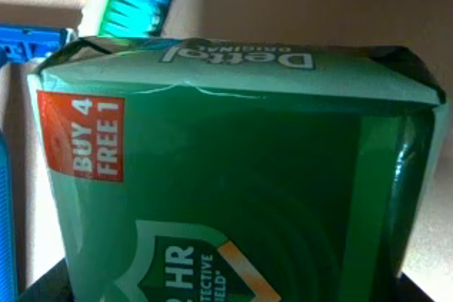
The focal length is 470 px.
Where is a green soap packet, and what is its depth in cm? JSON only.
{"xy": [242, 155], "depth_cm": 5.8}
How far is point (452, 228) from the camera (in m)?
0.120
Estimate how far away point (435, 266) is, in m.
0.122
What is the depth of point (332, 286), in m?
0.062
